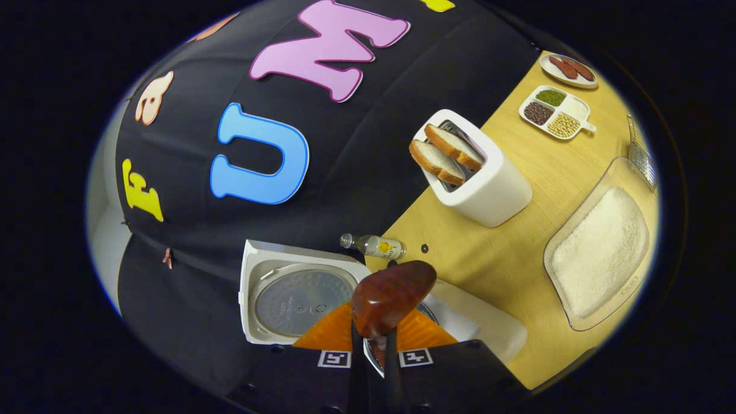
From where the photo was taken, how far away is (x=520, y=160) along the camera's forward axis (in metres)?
0.308

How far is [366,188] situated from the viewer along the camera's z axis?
58.9 cm

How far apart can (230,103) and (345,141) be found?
366 millimetres

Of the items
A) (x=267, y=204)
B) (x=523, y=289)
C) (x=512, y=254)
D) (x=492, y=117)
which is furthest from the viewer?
(x=267, y=204)

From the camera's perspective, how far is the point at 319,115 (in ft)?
1.398

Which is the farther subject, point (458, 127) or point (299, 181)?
point (299, 181)

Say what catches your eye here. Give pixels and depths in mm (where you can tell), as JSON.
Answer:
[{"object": "wooden spoon", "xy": [392, 297]}, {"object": "white holder", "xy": [481, 185], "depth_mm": 231}, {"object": "rice cooker", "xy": [274, 297], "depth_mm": 242}, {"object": "desk", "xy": [497, 250], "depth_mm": 310}, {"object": "small bottle", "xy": [373, 245], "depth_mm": 491}]

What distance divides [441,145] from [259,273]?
32.6 centimetres

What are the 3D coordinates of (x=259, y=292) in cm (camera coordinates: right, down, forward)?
(-16.4, 14.5, 22.8)

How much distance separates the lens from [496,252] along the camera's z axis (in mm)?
310

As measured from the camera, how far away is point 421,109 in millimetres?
447

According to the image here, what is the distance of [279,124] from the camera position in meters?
0.419

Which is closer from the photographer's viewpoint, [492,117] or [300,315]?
[300,315]

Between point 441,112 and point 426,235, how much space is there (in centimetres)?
36.1

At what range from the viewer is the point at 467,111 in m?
0.453

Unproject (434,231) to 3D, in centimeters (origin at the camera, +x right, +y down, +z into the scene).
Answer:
(17.8, 7.4, 48.8)

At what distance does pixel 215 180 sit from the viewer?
46.1cm

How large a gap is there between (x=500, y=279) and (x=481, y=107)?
21.53 inches
